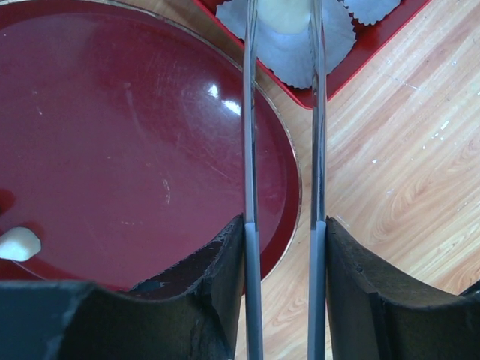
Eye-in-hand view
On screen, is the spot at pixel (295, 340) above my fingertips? No.
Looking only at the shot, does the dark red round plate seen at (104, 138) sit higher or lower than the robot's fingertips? In the shot, the dark red round plate seen at (104, 138) appears higher than the robot's fingertips.
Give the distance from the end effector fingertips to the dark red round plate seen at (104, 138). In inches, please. Close to 7.5 inches.
